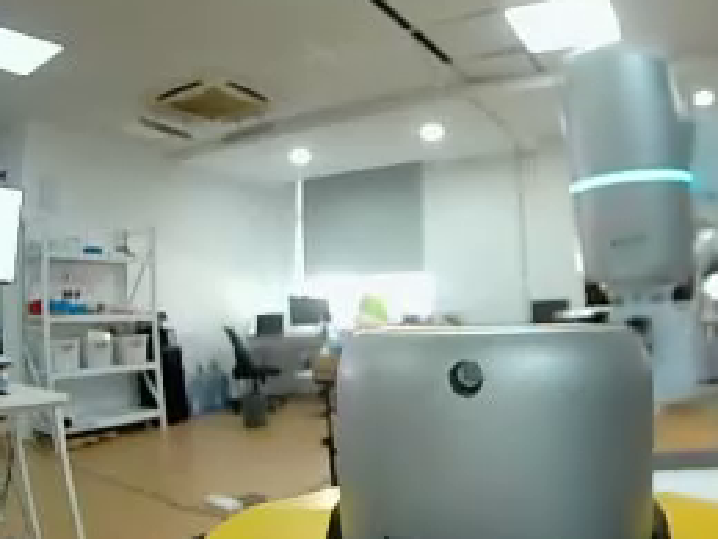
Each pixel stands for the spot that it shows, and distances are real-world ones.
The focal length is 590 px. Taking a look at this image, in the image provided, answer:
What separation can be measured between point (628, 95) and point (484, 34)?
3318mm

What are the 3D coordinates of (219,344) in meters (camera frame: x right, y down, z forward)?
(-1.384, 0.719, 5.604)

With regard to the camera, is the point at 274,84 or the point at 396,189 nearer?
the point at 274,84

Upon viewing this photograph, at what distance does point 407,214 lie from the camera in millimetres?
5440

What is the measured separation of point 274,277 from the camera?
19.916 ft

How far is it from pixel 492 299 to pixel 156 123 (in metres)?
3.32

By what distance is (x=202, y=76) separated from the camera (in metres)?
3.87

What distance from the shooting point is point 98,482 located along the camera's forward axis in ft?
10.28

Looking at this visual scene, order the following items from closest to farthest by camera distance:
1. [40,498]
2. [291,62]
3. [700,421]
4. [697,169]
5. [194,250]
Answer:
[697,169], [40,498], [700,421], [291,62], [194,250]

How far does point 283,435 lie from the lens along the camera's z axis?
4525 mm

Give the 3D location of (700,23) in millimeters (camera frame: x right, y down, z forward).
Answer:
(2030, -1547, 2931)

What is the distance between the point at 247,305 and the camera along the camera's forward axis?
230.05 inches

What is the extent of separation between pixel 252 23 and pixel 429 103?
5.568 feet

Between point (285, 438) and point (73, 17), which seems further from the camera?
point (285, 438)

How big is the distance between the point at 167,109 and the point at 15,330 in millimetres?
2208

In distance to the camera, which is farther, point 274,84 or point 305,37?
point 274,84

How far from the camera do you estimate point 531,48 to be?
343.3cm

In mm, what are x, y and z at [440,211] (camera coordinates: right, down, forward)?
(739, -528, 5297)

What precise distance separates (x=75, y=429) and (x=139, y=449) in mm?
576

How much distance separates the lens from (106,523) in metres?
2.50

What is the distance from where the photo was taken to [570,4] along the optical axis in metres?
2.87

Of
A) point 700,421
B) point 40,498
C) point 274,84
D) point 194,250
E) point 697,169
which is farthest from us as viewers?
point 194,250

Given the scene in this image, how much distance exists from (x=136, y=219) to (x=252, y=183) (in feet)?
4.50
